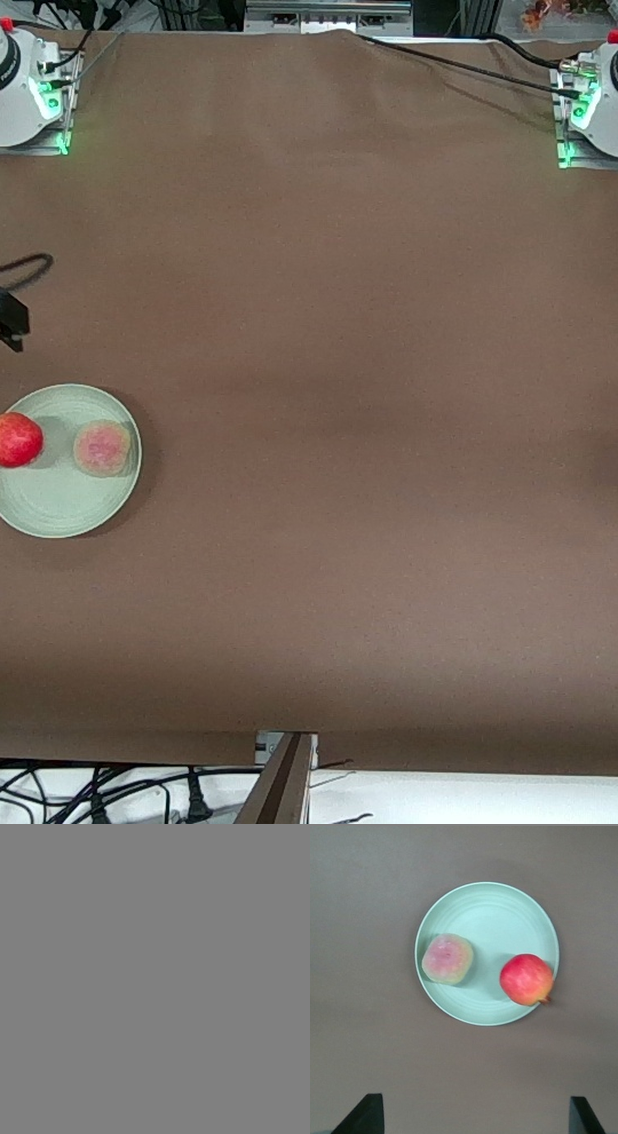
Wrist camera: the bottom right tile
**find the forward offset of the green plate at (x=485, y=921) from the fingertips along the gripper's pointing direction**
36.5cm

